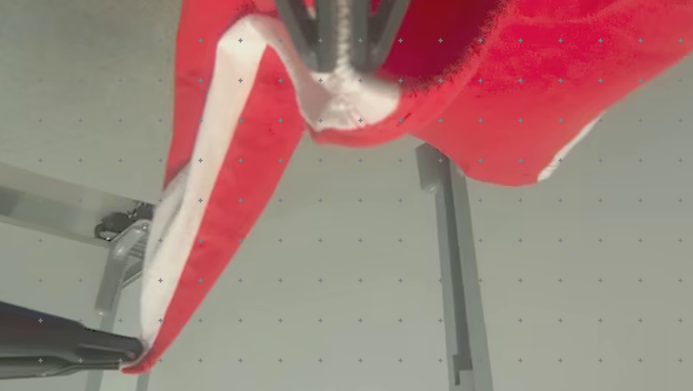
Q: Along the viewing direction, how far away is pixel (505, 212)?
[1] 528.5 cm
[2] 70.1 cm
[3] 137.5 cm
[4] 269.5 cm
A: 2
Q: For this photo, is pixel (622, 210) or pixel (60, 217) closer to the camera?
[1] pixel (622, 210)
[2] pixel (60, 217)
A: 1
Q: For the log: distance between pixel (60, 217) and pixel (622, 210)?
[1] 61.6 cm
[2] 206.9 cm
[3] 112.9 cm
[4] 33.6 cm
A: 3
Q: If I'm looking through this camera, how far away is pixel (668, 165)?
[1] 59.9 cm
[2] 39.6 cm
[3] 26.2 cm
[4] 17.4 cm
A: 1
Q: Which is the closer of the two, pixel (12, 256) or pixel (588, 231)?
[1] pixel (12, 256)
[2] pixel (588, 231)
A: 2
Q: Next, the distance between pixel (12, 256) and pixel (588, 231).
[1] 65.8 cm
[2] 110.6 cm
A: 2
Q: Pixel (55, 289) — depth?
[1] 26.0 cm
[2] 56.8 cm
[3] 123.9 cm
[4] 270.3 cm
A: 3
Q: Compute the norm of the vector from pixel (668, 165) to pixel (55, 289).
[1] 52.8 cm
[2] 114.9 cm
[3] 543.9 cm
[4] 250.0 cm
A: 2
